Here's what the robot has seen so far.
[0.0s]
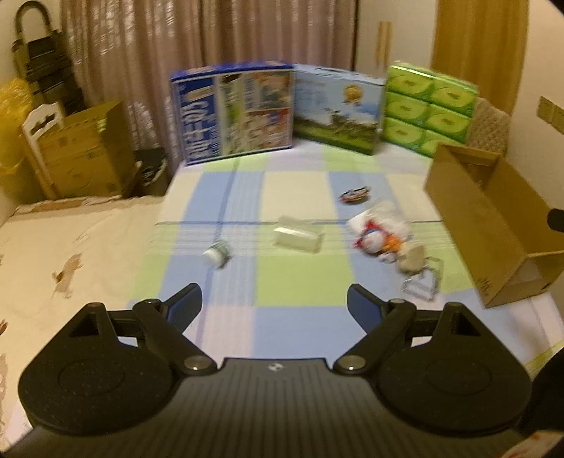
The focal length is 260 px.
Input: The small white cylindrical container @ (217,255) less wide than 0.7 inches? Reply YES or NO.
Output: NO
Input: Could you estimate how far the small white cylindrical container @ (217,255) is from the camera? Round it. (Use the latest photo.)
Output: 15 inches
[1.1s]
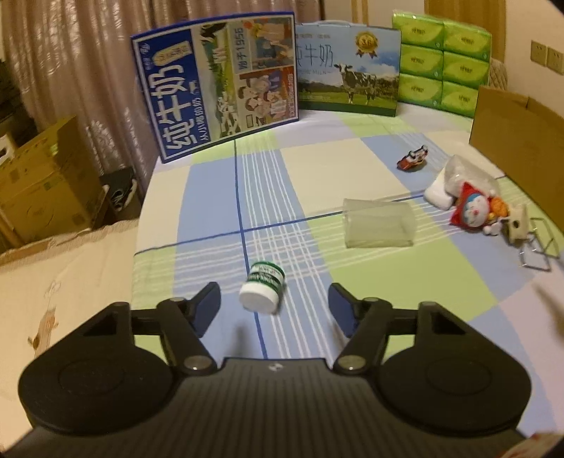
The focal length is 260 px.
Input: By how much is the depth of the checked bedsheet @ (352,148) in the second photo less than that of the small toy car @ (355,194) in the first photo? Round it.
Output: 4 inches
